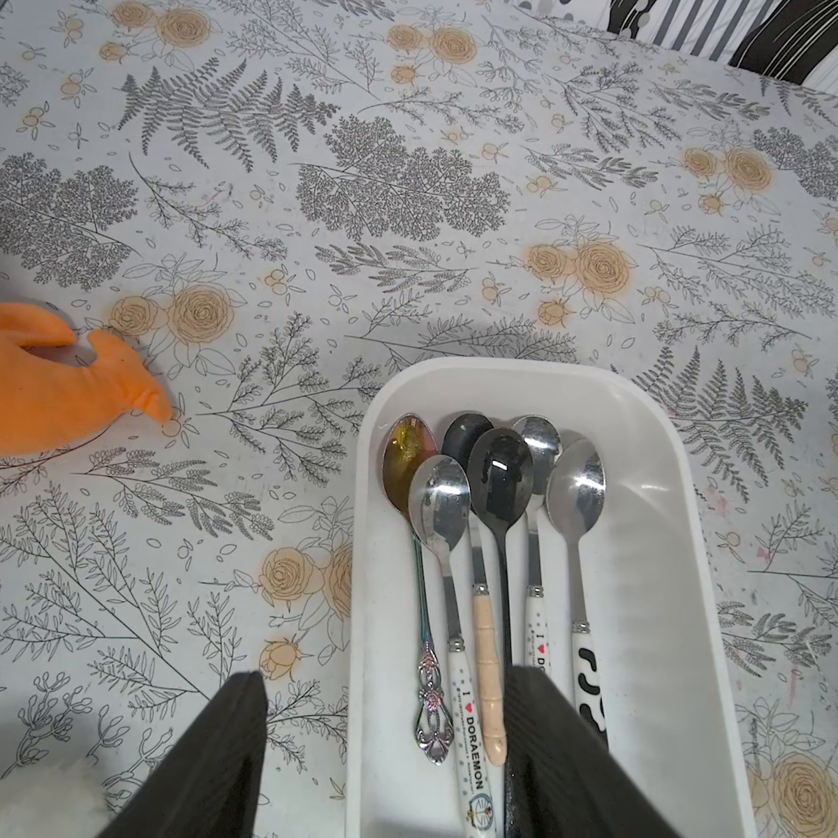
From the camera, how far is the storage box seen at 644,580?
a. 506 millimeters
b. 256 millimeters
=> b.
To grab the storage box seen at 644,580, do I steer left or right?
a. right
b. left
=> a.
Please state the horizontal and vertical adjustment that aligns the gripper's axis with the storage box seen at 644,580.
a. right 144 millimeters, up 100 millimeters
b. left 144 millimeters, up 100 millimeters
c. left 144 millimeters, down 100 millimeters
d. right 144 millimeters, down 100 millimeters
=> d.
